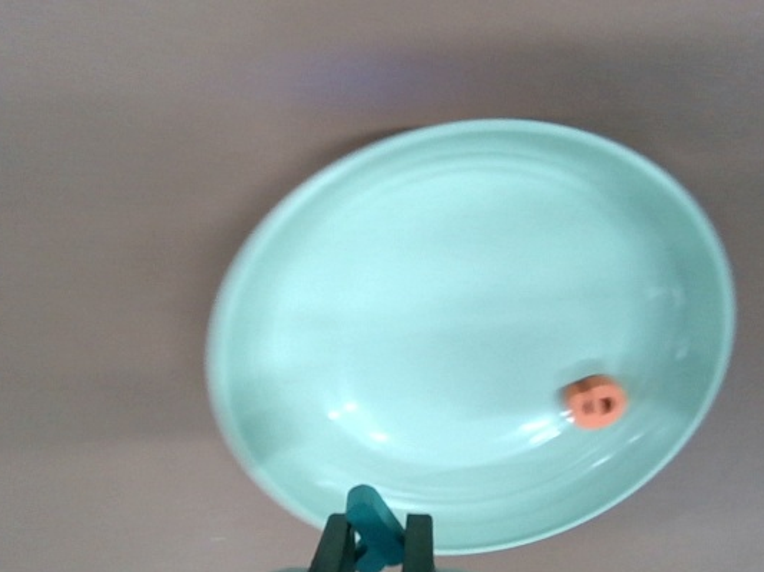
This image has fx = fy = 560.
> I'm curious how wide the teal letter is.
1.2 centimeters.
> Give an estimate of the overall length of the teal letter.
2.3 centimeters.
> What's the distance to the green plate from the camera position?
21.2 centimeters.
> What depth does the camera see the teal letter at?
15.1 centimeters.
